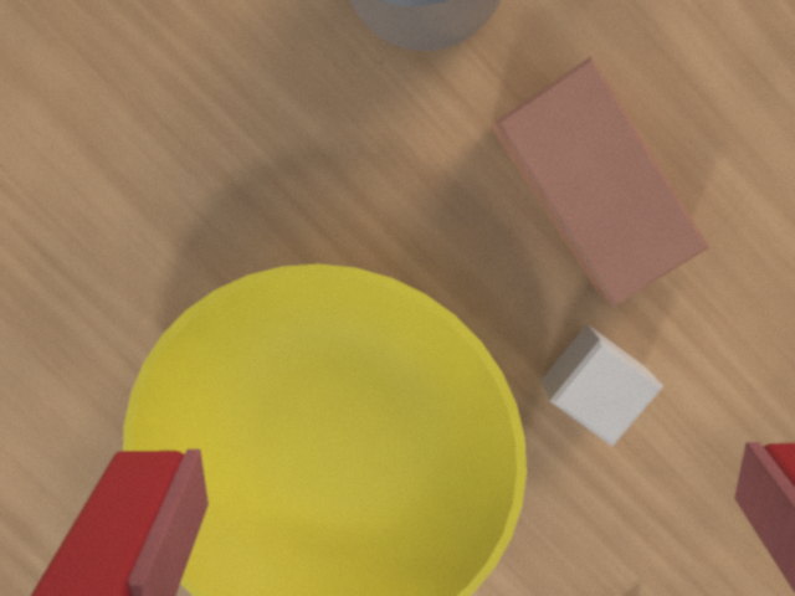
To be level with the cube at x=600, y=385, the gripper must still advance 10 centimetres.
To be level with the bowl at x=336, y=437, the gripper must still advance 12 centimetres.
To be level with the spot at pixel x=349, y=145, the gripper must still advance 15 centimetres.
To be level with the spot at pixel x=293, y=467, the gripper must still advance 12 centimetres.
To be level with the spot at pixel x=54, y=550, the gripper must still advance 12 centimetres.
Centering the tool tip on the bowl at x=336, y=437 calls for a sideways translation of 3 centimetres left.
